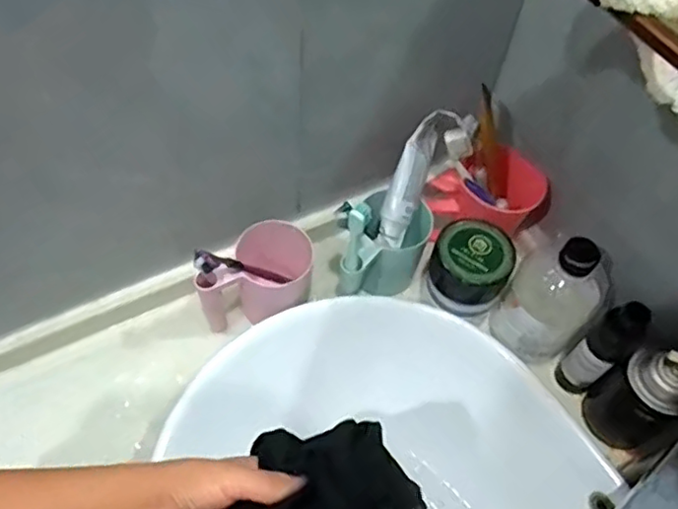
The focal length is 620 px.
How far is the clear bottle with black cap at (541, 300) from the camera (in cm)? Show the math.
Endpoints: (595, 244), (509, 350)
Real size ≈ 12.8 cm
Apparent size = sqrt((595 - 509)^2 + (350 - 244)^2) = 136 px
Depth = focal length * real size / apparent size = 620 * 12.8 / 136 = 58.4 cm
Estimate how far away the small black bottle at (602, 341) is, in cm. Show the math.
Endpoints: (646, 306), (564, 390)
Real size ≈ 10.9 cm
Apparent size = sqrt((646 - 564)^2 + (390 - 306)^2) = 117 px
Depth = focal length * real size / apparent size = 620 * 10.9 / 117 = 57.8 cm
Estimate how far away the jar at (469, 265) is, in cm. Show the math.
Endpoints: (488, 222), (451, 313)
Real size ≈ 9.7 cm
Apparent size = sqrt((488 - 451)^2 + (313 - 222)^2) = 98 px
Depth = focal length * real size / apparent size = 620 * 9.7 / 98 = 61.4 cm
